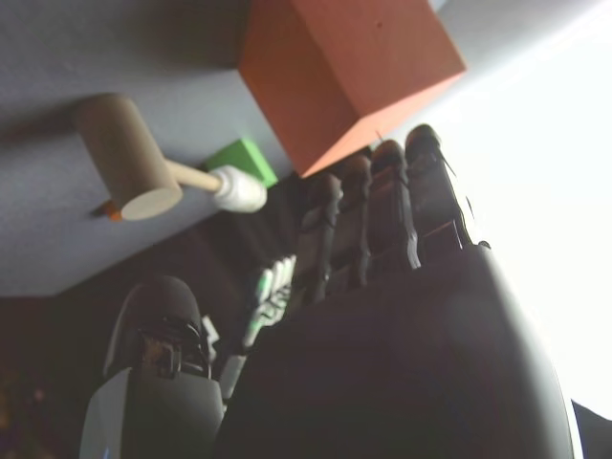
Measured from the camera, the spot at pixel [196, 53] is 210 mm away.
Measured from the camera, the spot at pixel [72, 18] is 138 mm away.
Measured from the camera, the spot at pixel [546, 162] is 528 mm away.
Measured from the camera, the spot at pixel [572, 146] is 494 mm away.
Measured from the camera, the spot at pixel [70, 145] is 225 mm away.
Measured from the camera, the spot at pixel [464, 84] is 531 mm away.
